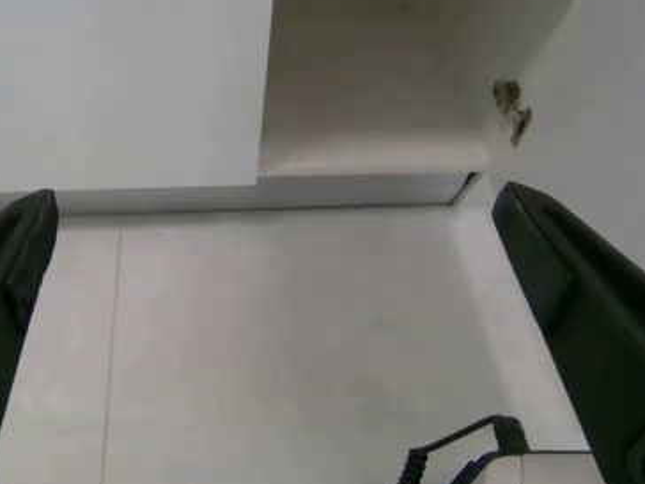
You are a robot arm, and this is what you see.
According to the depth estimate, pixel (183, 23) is 25.9 inches from the camera.
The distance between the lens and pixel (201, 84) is 28.5 inches.
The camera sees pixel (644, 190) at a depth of 27.9 inches.
